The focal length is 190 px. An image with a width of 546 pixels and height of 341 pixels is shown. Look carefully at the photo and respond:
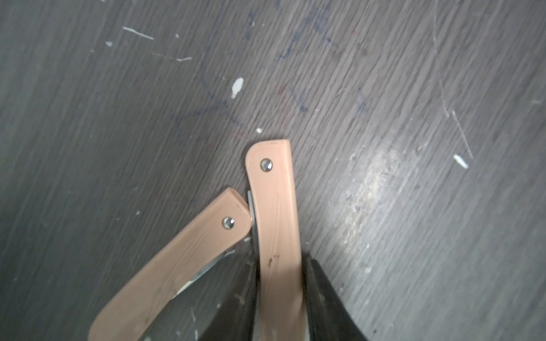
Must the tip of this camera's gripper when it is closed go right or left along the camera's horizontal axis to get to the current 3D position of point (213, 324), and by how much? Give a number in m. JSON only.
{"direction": "left", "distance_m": 0.020}

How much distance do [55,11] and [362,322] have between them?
0.691 feet

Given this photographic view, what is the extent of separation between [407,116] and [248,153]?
7.8 centimetres

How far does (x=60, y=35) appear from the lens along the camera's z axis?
0.312 feet

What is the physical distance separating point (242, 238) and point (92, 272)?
3.15 inches

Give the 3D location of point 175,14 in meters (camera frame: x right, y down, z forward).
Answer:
(-0.050, -0.069, 0.093)

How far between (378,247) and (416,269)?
21 millimetres

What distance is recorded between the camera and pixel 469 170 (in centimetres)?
9.2

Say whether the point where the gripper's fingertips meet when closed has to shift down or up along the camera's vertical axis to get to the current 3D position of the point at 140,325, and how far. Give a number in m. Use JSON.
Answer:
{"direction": "down", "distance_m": 0.027}

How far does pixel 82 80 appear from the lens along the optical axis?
0.095 m

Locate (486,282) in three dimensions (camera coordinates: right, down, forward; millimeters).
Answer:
(103, 54, 93)

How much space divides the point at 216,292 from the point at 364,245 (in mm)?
78

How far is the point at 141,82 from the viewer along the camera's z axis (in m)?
0.095

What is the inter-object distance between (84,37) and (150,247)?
104mm

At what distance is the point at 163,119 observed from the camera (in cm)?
9.5

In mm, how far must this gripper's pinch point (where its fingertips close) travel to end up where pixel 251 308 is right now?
22

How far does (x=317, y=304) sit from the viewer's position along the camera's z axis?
0.069 m

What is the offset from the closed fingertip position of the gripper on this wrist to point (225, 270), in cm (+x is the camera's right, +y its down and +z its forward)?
(-2.6, 0.0, 0.1)

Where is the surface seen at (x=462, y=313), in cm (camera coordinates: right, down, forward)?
(9.1, 6.9, 9.4)

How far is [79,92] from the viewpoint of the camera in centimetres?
9.6

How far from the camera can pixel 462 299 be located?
0.307 feet

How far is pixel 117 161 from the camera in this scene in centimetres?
9.6
